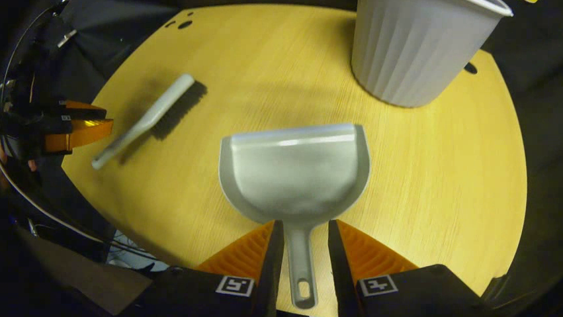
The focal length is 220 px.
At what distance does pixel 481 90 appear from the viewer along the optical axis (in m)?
0.292

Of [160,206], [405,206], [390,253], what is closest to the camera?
[390,253]

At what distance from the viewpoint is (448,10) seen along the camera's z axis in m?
0.107

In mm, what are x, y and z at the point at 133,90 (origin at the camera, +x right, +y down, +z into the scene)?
(-400, -182, 434)

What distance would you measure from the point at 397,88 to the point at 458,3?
0.175m

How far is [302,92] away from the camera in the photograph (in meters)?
0.351

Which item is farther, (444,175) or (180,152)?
(180,152)

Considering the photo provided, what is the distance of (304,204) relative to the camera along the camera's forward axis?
277 mm

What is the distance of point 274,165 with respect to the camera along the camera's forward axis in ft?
0.970

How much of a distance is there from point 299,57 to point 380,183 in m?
0.314

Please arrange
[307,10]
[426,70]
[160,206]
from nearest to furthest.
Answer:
[426,70], [160,206], [307,10]

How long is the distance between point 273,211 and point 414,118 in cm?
28.1

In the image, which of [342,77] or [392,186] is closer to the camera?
[392,186]

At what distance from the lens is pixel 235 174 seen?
0.980 ft

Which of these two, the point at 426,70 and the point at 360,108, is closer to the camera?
the point at 426,70

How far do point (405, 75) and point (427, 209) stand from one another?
0.723 ft

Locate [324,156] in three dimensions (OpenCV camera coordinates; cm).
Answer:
(5.9, -0.3, 28.8)

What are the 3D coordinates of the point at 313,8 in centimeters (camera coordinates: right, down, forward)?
(7.9, -48.9, 46.1)

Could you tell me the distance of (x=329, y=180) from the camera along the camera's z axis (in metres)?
0.280

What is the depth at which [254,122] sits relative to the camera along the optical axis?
13.55 inches

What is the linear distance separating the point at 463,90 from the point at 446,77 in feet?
0.624

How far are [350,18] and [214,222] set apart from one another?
1.999ft

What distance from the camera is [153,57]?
47.9 cm
